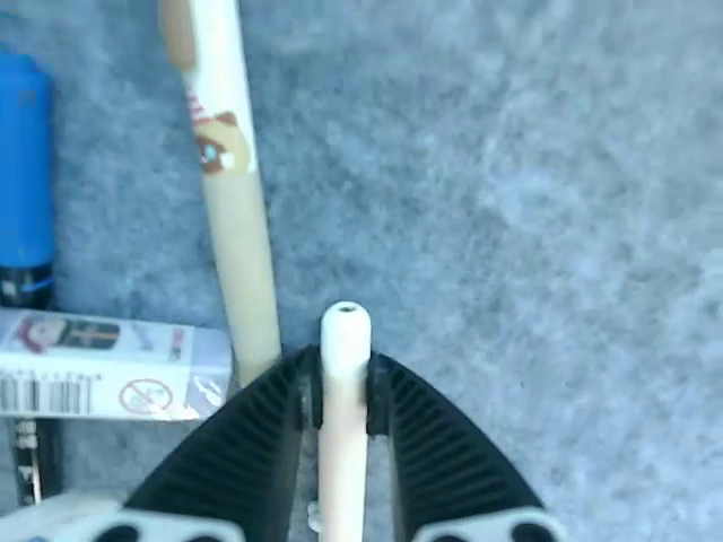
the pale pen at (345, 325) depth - 11 centimeters.
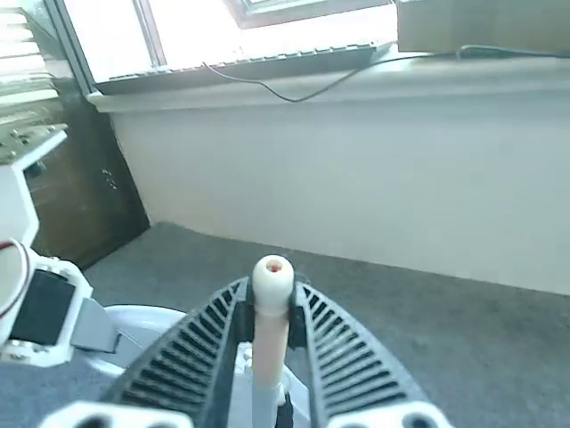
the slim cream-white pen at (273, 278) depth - 12 centimeters.
